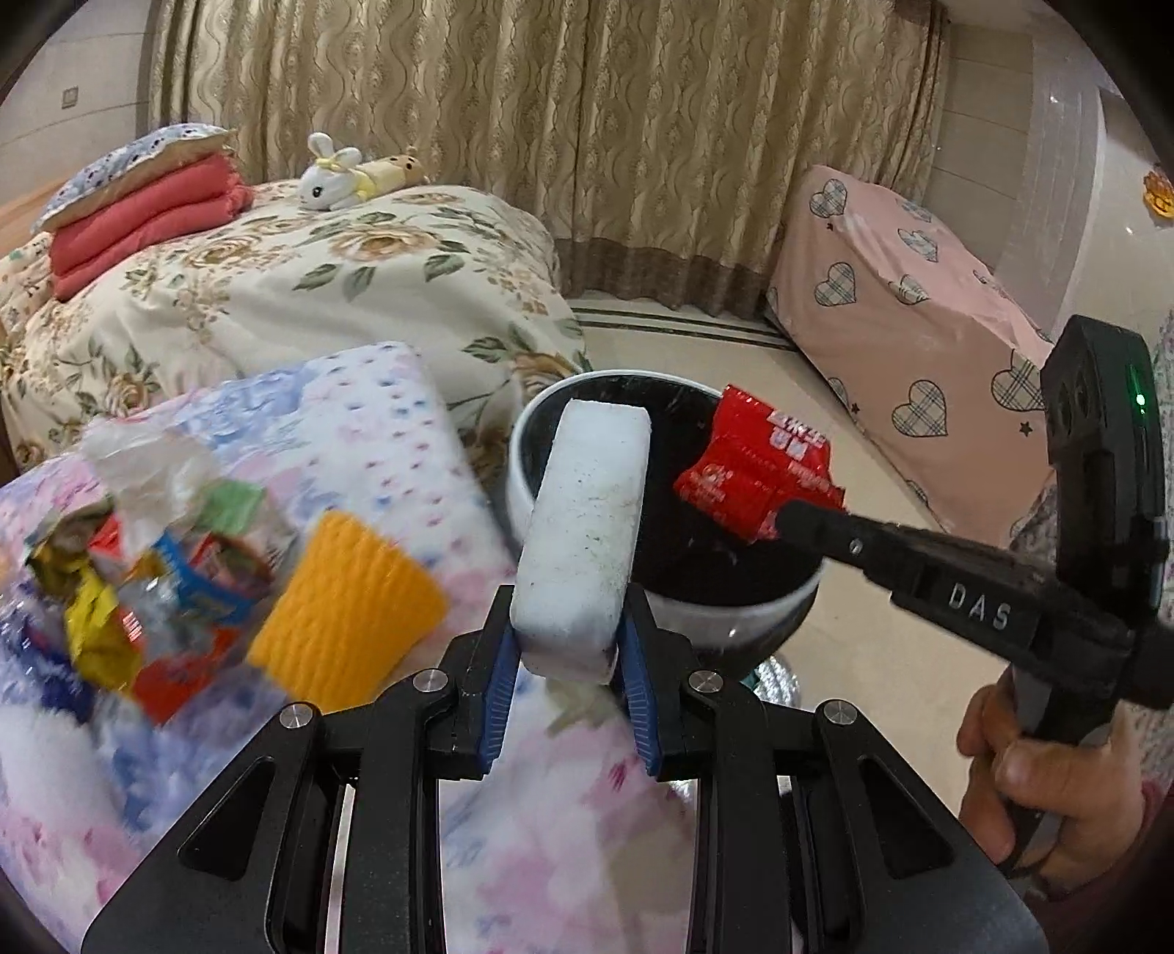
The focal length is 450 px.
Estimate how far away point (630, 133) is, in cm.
131.7
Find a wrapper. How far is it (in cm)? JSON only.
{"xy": [764, 470], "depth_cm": 17.7}
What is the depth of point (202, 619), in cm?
14.3
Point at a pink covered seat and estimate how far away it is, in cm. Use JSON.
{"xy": [903, 353], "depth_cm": 109.0}
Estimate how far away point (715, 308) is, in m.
1.81
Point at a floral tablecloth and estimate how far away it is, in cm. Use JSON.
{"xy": [573, 830], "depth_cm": 13.9}
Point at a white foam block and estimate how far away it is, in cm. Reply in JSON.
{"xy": [584, 536], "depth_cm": 11.1}
